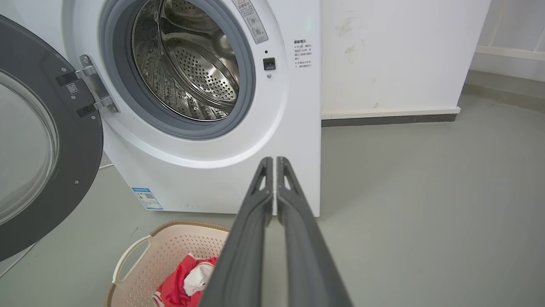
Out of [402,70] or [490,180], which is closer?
[490,180]

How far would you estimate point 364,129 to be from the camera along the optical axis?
1.063m

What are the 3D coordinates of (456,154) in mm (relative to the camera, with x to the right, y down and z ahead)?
(755, 18, 825)

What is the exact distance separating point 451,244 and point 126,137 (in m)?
0.940

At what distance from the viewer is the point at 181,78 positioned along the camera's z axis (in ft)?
2.784

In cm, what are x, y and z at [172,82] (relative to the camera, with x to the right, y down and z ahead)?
(-38.1, -26.6, 82.2)

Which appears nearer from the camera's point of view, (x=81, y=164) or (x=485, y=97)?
(x=81, y=164)

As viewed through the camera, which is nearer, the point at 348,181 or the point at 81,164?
the point at 81,164

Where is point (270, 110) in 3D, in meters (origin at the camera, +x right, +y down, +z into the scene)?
(0.000, -0.089, 0.467)

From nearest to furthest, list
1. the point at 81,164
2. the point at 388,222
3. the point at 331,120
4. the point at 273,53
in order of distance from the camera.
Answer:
the point at 273,53 < the point at 81,164 < the point at 388,222 < the point at 331,120

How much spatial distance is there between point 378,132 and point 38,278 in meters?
1.428

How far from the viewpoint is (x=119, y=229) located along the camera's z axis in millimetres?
755

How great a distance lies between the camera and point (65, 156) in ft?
1.453

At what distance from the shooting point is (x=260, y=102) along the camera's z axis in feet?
1.510

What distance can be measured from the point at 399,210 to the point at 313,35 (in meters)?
0.608

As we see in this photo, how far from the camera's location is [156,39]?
2.443 ft

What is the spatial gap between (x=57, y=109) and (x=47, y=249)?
0.652 m

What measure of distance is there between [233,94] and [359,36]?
570mm

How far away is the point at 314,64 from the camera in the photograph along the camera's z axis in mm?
379

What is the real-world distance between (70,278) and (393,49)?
1421 mm

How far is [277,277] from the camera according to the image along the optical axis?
555mm

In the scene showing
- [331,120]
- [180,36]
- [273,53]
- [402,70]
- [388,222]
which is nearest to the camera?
[273,53]

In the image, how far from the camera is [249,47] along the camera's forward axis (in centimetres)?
40.0
